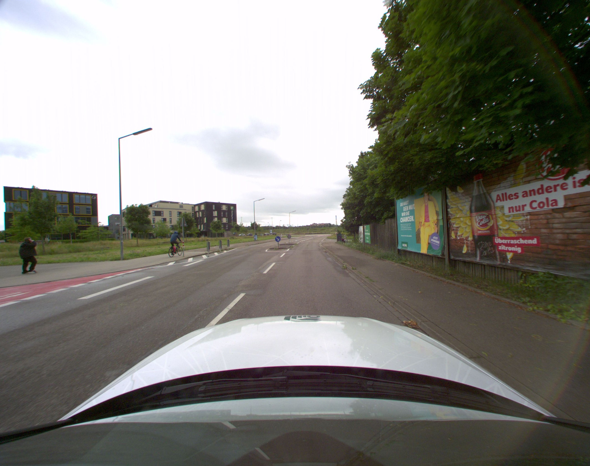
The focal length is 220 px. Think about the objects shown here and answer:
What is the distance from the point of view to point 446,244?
6.98 m

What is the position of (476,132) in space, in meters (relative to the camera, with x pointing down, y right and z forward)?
(-1.00, 1.81, 2.26)

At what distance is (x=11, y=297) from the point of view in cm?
634

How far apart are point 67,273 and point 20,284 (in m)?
2.05

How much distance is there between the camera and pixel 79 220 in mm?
68915

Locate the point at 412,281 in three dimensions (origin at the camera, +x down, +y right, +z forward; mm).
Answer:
(1374, 3183, 6202)

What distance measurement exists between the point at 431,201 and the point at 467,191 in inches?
67.6

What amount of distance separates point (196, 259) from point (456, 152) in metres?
15.8

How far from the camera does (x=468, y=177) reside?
234 inches

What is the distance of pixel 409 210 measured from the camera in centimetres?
942

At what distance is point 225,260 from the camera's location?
13641 millimetres

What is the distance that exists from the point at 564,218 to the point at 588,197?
0.44 meters

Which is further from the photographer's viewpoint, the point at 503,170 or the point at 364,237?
the point at 364,237

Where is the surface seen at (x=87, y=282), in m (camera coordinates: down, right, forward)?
(1.85, -7.71, 8.07)

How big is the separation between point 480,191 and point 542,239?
177 cm

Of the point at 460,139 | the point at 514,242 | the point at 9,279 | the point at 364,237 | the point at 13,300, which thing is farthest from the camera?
the point at 364,237

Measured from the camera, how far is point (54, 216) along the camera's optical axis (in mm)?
23837

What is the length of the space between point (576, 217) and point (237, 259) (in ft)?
45.2

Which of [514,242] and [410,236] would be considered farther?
[410,236]

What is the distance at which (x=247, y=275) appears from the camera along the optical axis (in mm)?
8238

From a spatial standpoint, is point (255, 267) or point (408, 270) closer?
point (408, 270)

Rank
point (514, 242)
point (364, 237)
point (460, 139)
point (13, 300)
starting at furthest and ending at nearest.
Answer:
1. point (364, 237)
2. point (13, 300)
3. point (514, 242)
4. point (460, 139)

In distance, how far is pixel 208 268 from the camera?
413 inches
